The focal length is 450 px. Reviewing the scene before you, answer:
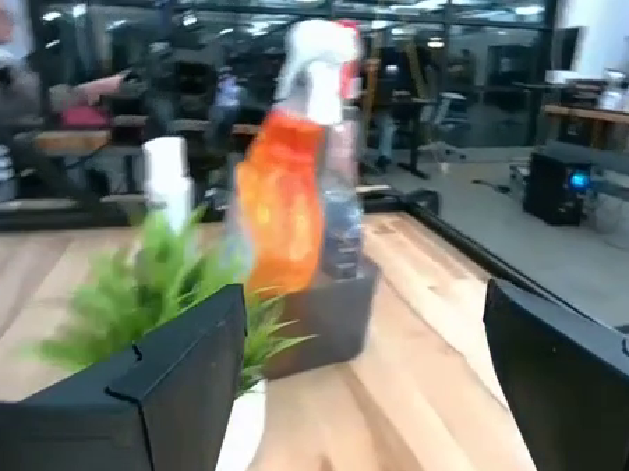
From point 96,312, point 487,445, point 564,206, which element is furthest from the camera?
point 564,206

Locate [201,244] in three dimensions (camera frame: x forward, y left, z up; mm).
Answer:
(654, 160, -13)

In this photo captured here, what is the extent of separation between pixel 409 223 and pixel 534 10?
203.26 inches

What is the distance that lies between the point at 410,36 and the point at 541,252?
2.887 metres

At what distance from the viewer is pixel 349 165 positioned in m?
0.399

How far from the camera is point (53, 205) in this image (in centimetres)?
74.9

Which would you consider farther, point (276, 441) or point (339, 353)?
point (339, 353)

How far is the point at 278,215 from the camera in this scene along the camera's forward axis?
33.0 cm

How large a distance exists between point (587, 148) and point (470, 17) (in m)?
2.159

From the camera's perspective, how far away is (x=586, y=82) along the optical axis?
11.534 feet

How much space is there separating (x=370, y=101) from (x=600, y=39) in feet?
7.122

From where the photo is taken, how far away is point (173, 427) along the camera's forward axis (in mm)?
67

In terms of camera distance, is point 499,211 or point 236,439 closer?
point 236,439

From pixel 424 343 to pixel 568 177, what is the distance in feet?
10.926

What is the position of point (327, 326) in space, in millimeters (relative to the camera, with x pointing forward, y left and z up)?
(379, -11, -76)

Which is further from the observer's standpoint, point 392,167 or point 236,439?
point 392,167

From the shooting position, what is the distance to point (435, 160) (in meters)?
4.993

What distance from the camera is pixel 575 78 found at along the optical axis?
12.170ft

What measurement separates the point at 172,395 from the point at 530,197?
3.954 m

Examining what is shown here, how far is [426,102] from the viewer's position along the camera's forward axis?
15.450ft

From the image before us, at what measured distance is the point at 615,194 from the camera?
325.3cm

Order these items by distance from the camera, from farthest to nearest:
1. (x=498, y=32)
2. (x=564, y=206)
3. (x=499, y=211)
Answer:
1. (x=498, y=32)
2. (x=499, y=211)
3. (x=564, y=206)

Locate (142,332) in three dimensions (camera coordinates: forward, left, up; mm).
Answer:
(228, 85, -48)
